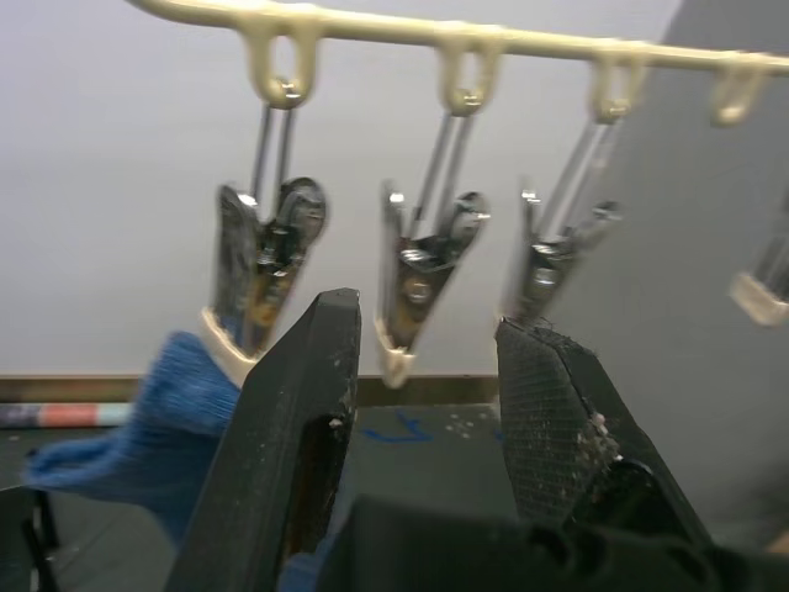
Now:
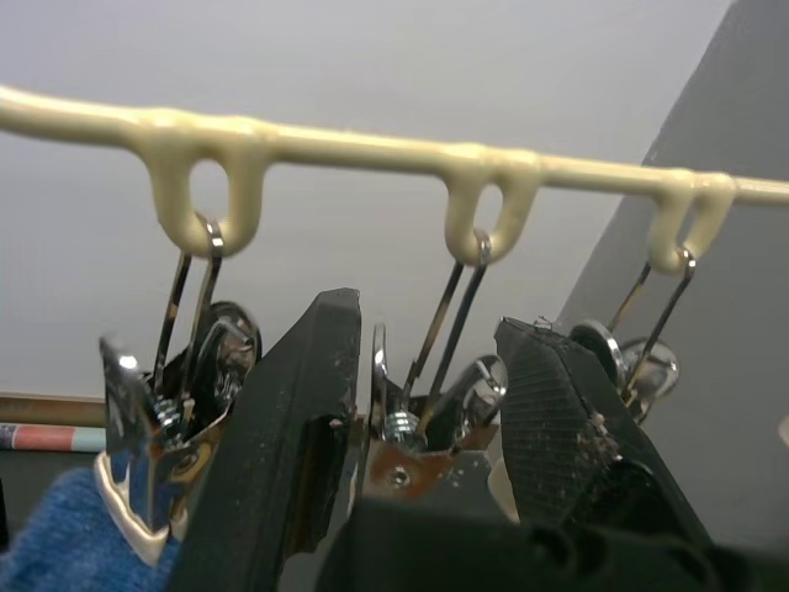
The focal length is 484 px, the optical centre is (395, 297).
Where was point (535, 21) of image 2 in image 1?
out of view
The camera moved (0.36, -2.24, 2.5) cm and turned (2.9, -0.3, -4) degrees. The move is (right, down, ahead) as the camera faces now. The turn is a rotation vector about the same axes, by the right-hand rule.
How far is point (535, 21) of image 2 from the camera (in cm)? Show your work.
In image 1: out of view, so can't triangulate
Estimated depth ≈ 59.5 cm
